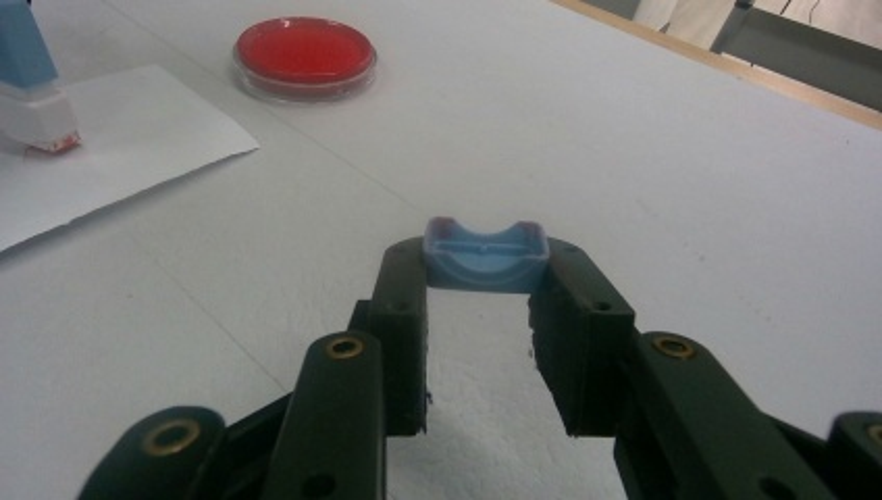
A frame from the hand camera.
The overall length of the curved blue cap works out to 2.2 centimeters.
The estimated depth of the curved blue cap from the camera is 8.1 centimeters.
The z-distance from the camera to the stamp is 16.2 centimeters.
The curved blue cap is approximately 1.0 centimeters in width.
